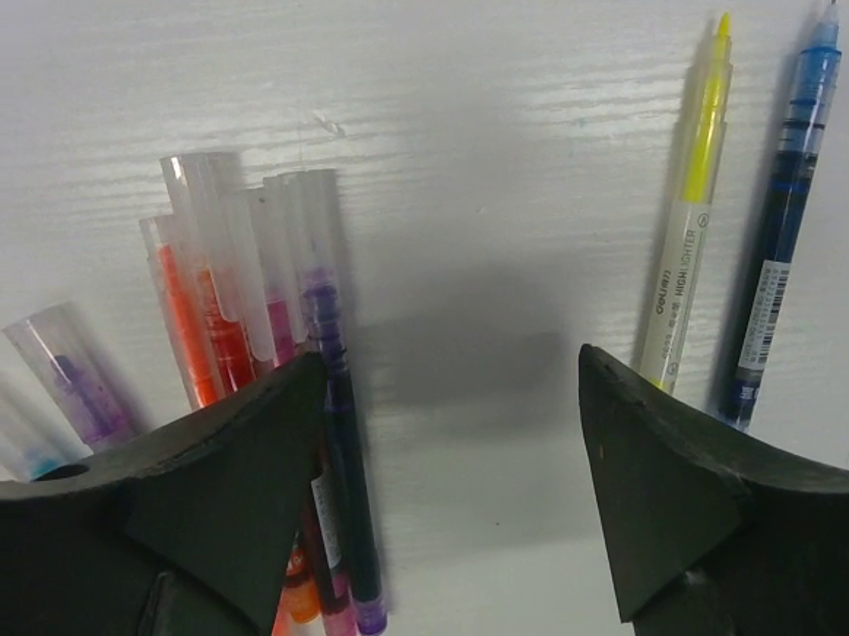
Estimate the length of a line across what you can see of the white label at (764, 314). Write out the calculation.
True size ≈ 2.9 cm
Edge pixels: (751, 368), (777, 262)
Size in pixels = √((777 - 751)² + (368 - 262)²) = 109 px
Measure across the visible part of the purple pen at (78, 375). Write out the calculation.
True size ≈ 1.6 cm
Edge pixels: (51, 394), (96, 364)
Size in pixels = √((96 - 51)² + (394 - 364)²) = 54 px
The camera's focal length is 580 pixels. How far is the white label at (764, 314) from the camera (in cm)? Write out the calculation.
Distance = focal length · true size / size in pixels = 580 · 2.9 / 109 = 15.4 cm
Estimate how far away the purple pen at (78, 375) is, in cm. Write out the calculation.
Distance = focal length · true size / size in pixels = 580 · 1.6 / 54 = 17.2 cm
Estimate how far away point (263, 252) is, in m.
0.156
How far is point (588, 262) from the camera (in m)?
0.157
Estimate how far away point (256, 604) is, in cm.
10.1
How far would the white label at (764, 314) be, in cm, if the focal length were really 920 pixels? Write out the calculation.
Distance = focal length · true size / size in pixels = 920 · 2.9 / 109 = 24.5 cm
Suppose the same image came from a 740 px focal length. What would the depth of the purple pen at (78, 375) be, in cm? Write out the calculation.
Distance = focal length · true size / size in pixels = 740 · 1.6 / 54 = 21.9 cm
